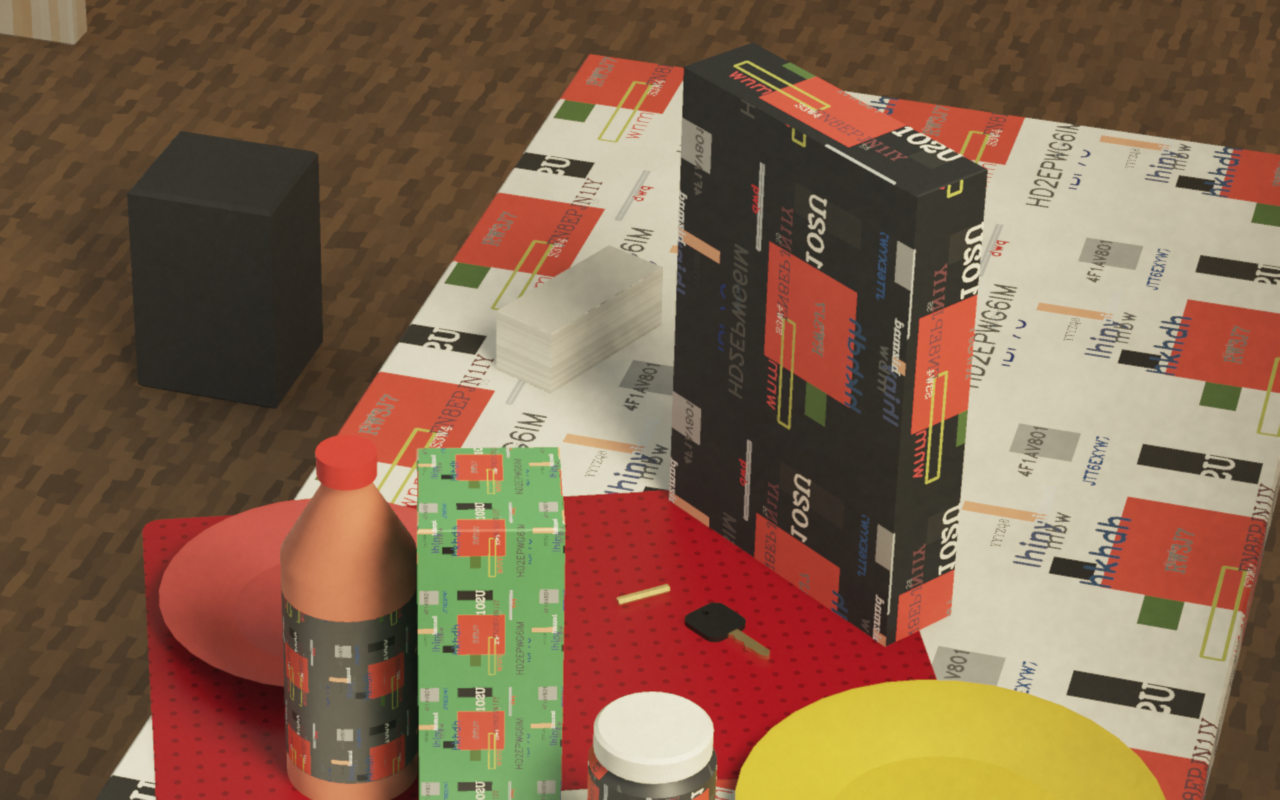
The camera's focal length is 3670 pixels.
Please report the distance between the lens and the block at 579,318.
[A] 0.5 m
[B] 4.7 m
[C] 2.2 m
[D] 1.0 m
Answer: C
Figure out whether the jar at 652,750 or the key at 723,627 is nearer the camera.
[A] the key
[B] the jar
Answer: B
Work out how far the spot at pixel 1048,782 is from the camera's viewpoint.
[A] 1.9 m
[B] 3.7 m
[C] 1.0 m
Answer: A
Could you estimate how far the spot at pixel 1276,102 is from the camera?
[A] 4.0 m
[B] 7.0 m
Answer: A
Answer this for the image: the spot at pixel 1064,71 closer to the camera than the spot at pixel 644,241?
[A] No
[B] Yes
Answer: A
